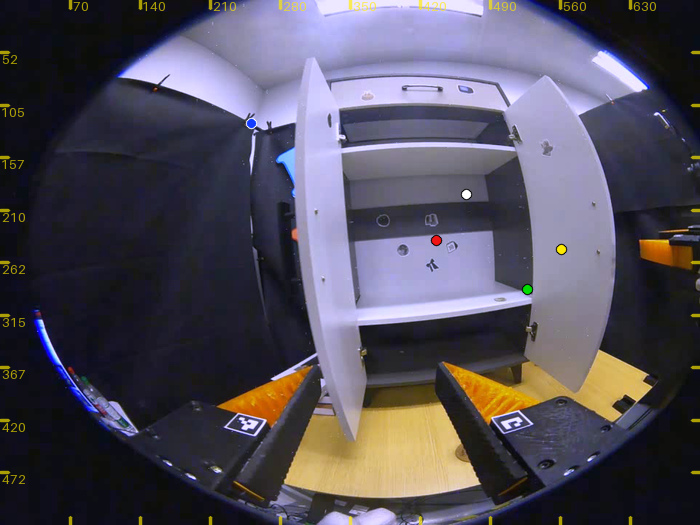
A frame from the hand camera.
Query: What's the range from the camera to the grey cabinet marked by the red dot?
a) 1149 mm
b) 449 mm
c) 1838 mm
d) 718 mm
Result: d)
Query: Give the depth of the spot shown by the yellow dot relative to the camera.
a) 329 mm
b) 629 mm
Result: a)
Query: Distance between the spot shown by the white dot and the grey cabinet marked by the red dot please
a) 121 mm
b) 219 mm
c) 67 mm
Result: b)
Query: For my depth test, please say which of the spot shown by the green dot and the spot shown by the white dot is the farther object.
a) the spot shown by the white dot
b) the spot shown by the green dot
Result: a)
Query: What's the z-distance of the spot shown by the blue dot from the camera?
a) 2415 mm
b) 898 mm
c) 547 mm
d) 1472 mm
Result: b)
